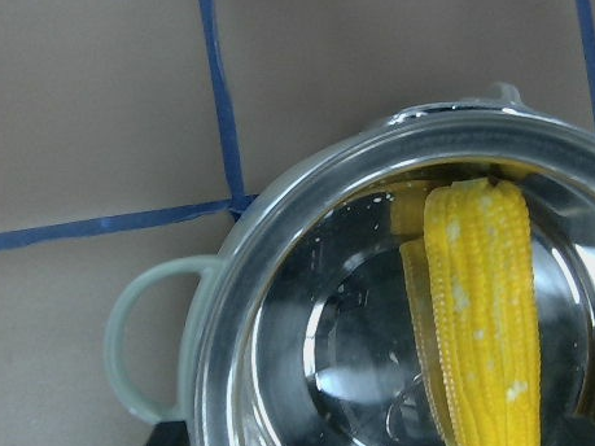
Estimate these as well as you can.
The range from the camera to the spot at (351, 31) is 37 cm.
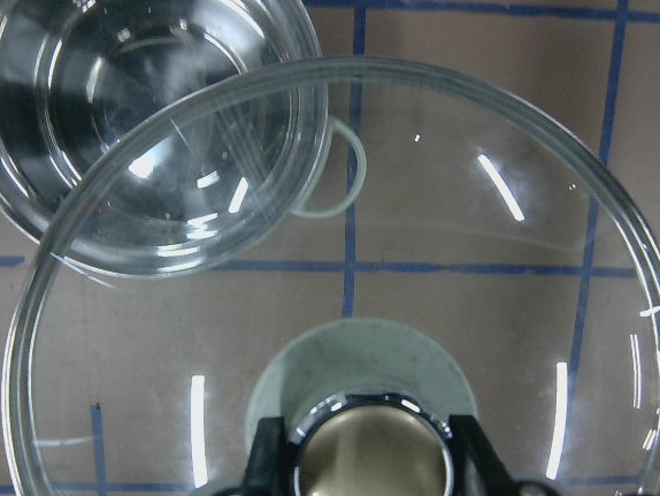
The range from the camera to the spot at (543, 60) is 48 cm.
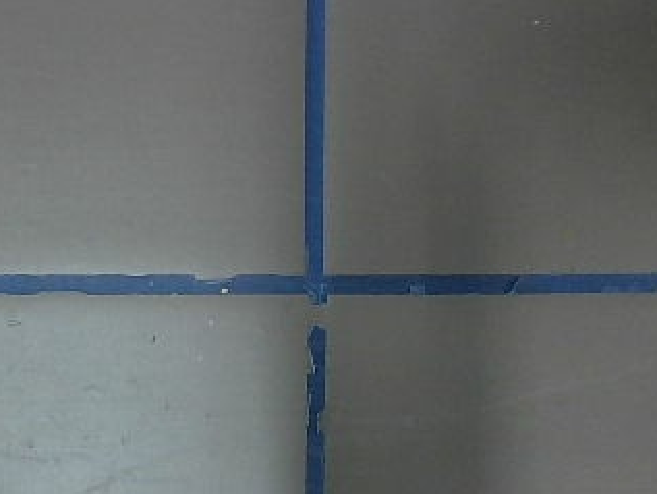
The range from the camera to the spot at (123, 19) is 48 cm.
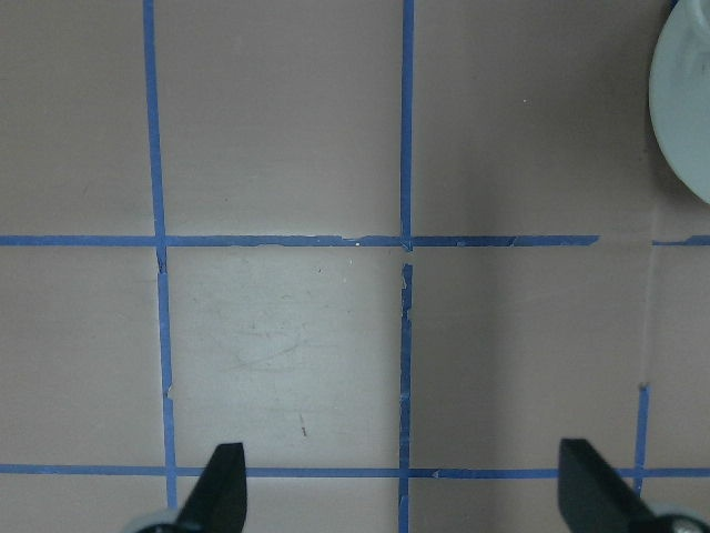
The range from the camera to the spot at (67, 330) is 51 cm.
